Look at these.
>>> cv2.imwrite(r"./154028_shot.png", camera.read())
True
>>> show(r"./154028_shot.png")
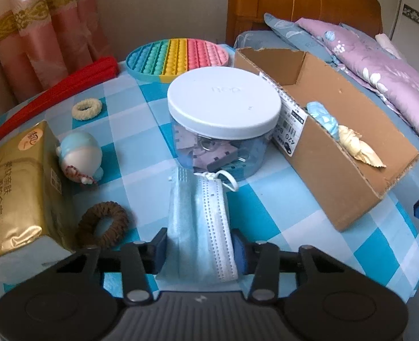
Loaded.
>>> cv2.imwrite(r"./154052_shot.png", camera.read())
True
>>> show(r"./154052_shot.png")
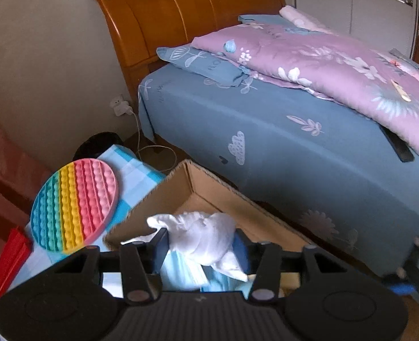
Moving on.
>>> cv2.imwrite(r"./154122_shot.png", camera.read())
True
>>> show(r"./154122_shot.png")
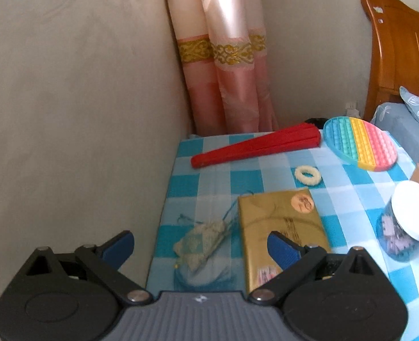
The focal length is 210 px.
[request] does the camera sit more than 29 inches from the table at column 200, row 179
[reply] No.
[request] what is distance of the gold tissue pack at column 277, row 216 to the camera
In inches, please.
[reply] 8.9 inches.
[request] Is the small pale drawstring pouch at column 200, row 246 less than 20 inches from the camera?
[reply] Yes.
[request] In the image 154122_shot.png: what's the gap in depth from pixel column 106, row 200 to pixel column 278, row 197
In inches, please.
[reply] 2.3 inches.
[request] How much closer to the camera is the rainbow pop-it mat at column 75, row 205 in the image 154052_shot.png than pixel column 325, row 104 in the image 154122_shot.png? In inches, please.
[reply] 30.2 inches.
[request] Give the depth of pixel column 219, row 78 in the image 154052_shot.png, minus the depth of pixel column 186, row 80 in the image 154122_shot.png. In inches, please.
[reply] 8.8 inches.
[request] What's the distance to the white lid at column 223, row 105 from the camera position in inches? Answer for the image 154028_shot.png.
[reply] 6.3 inches.
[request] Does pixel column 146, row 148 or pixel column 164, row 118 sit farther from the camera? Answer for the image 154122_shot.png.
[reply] Pixel column 164, row 118.
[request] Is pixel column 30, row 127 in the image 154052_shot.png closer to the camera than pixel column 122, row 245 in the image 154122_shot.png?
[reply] No.
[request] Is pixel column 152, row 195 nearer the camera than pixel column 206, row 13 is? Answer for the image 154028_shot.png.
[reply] Yes.
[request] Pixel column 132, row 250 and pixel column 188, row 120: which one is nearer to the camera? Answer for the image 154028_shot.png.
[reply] Pixel column 132, row 250.
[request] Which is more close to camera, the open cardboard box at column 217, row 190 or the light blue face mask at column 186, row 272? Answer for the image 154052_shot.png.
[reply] The light blue face mask.
